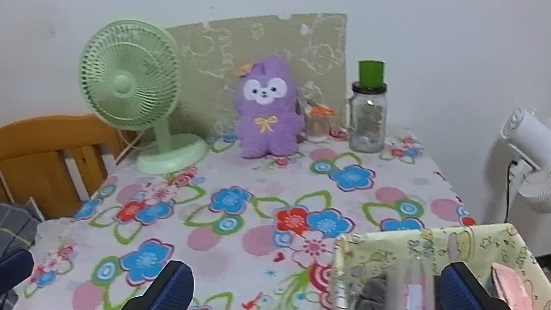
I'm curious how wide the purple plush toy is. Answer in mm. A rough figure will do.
125mm
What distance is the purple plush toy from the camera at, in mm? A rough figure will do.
616mm
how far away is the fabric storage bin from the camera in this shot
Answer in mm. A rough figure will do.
294mm
